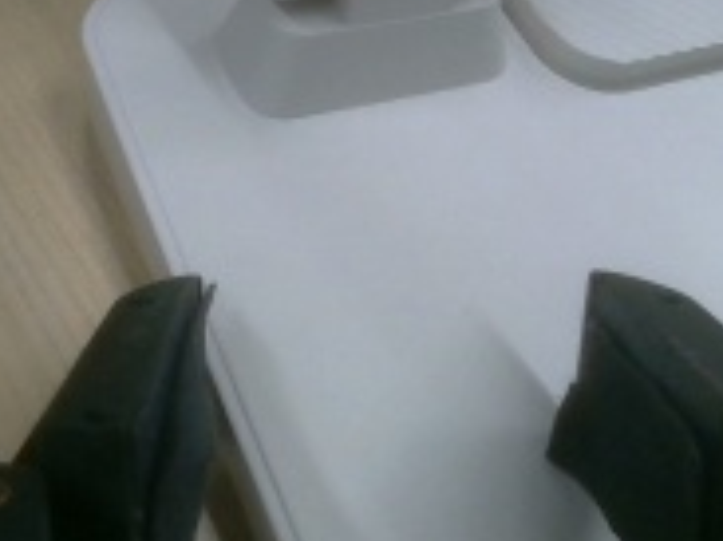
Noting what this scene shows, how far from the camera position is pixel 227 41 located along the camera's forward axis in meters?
0.13

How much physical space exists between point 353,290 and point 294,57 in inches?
1.40

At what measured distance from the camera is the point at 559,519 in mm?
96

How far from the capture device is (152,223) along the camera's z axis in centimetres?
11.6

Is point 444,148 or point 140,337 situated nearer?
point 140,337

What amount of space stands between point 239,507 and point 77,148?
7.0cm

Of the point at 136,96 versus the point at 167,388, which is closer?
the point at 167,388

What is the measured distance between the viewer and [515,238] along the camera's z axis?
0.12 metres

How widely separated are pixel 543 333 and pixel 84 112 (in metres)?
0.09

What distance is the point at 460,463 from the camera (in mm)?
103

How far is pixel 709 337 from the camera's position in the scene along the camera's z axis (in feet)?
0.26

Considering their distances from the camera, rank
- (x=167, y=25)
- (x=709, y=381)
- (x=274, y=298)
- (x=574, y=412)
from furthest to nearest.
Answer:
(x=167, y=25) > (x=274, y=298) > (x=574, y=412) > (x=709, y=381)

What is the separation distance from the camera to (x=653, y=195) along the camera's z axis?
134mm

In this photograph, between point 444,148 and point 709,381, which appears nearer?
point 709,381

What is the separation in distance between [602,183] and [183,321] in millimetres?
78

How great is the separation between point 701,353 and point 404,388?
0.04 meters

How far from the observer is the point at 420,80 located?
5.34 inches

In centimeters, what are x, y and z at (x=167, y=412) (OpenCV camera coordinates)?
(-1.6, 1.2, 7.1)

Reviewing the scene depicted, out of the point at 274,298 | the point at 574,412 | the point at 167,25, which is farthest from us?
the point at 167,25

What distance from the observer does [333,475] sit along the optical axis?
0.10 metres

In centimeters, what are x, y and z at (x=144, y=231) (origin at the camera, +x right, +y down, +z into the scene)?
(-3.0, -0.5, 11.8)

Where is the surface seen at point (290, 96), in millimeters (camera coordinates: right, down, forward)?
(-11, -26, 127)
